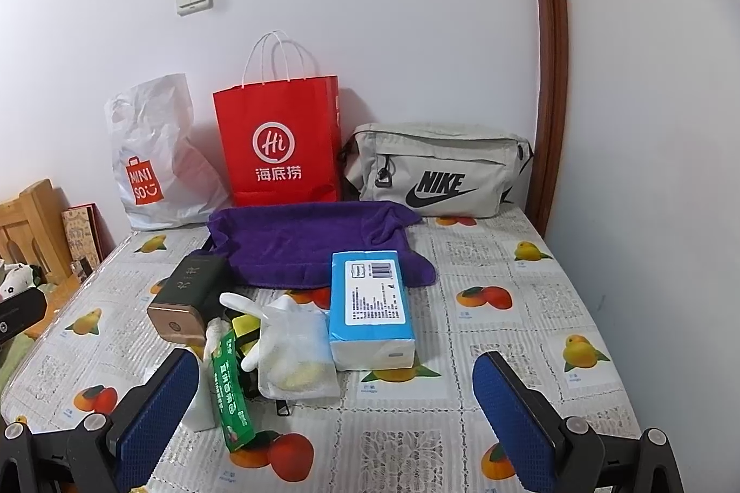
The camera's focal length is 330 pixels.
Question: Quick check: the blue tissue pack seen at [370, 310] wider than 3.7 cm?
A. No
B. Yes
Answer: B. Yes

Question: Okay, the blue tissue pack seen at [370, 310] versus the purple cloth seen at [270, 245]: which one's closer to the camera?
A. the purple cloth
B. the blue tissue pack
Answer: B. the blue tissue pack

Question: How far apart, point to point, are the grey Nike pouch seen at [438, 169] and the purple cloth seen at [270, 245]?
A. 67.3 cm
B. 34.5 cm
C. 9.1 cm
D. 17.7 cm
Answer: B. 34.5 cm

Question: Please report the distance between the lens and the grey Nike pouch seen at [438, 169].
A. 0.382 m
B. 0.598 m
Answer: B. 0.598 m

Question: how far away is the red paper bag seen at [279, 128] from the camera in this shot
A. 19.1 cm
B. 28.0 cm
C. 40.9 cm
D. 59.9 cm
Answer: D. 59.9 cm

